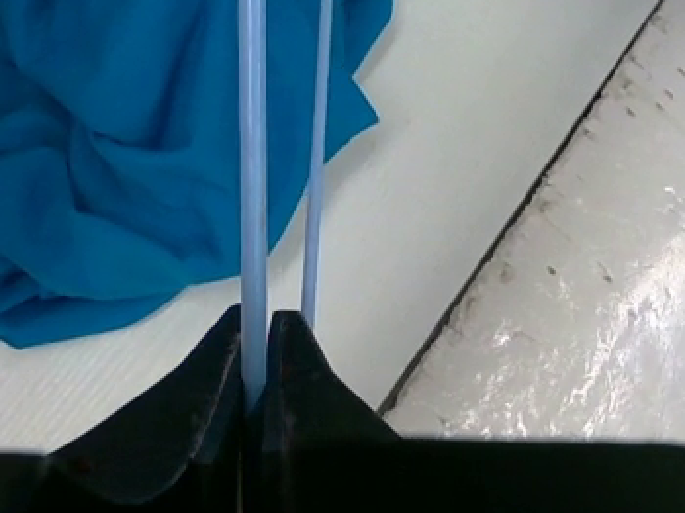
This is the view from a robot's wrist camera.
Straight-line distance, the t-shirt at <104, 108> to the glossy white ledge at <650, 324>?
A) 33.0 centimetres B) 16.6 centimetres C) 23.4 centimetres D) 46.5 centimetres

A

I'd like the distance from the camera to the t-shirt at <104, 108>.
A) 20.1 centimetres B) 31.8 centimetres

B

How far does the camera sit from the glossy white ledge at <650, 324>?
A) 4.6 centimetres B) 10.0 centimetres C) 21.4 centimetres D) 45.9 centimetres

D

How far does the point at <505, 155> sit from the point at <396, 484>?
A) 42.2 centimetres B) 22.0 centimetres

A

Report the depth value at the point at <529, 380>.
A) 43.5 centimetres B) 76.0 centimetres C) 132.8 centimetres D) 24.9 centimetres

A

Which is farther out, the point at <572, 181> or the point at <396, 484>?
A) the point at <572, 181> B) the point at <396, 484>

A

